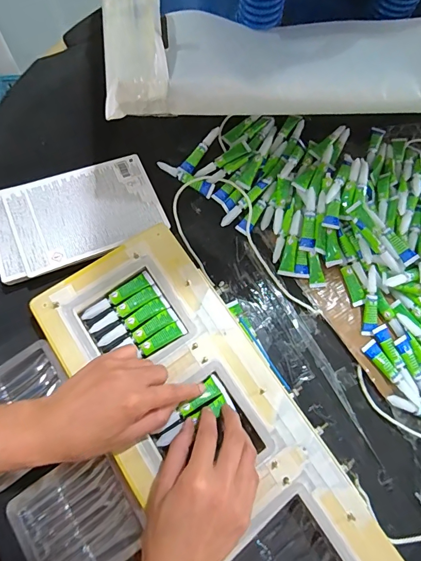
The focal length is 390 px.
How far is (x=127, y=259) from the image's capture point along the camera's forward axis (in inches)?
17.08

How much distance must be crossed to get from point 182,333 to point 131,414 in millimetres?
104

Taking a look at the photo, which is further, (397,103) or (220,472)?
(397,103)

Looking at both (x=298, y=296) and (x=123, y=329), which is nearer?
(x=123, y=329)

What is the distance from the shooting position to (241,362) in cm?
41.8

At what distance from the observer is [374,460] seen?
0.437 meters

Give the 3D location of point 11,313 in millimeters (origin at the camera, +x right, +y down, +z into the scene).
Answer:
(-224, 35, 452)

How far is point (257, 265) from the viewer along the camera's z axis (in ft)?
1.571

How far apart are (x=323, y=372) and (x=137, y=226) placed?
27.5 centimetres

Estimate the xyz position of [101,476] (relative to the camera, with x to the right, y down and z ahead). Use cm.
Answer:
(-10.7, 19.2, 41.4)

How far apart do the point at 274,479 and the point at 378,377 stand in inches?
6.36

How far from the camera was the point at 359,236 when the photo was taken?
0.462 meters

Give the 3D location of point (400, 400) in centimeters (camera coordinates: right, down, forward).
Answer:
(21.2, 13.1, 44.1)

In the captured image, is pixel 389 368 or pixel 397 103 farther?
pixel 389 368

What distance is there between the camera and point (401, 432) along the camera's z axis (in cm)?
44.0

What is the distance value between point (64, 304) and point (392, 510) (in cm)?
40.4

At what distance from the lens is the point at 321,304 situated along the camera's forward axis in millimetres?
470

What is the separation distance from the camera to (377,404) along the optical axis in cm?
44.8

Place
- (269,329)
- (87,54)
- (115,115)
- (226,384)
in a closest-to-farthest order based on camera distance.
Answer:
(115,115)
(226,384)
(269,329)
(87,54)

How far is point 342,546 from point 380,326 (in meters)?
0.219

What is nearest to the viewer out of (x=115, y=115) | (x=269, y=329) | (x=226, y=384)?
(x=115, y=115)

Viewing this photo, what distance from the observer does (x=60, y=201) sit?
46.4 cm

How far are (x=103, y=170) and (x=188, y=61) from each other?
7.44 inches
